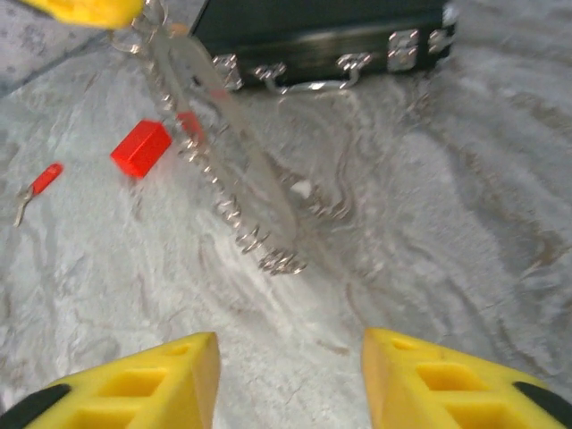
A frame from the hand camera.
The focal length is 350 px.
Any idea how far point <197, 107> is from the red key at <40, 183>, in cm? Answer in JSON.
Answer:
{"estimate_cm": 20.3}
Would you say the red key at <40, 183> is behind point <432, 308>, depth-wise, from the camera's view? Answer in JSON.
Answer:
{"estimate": true}
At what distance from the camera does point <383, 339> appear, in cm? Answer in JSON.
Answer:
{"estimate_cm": 8.2}
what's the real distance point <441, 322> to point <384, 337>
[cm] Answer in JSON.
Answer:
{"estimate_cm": 18.3}
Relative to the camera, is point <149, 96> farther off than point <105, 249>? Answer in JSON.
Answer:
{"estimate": true}
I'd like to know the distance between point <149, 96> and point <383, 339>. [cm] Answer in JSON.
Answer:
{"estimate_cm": 48.1}
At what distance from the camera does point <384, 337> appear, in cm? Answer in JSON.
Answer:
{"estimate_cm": 8.4}
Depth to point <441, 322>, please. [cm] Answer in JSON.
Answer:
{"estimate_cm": 24.0}
